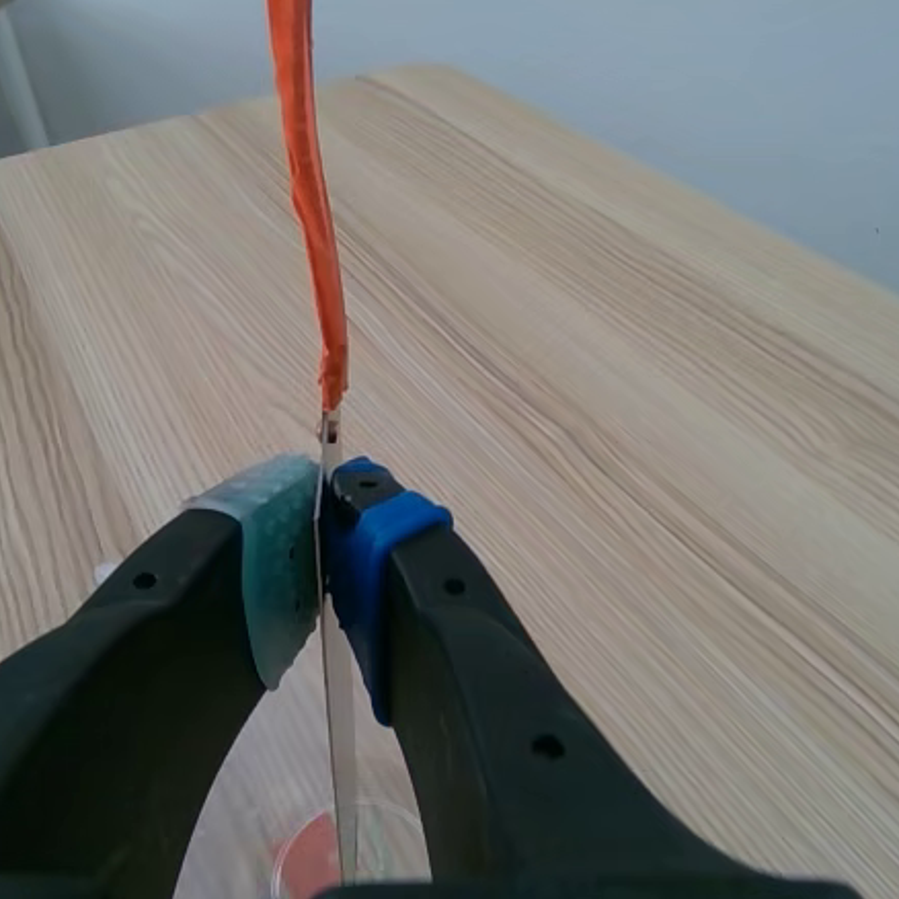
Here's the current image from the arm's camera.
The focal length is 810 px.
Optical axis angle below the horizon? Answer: around 43 deg
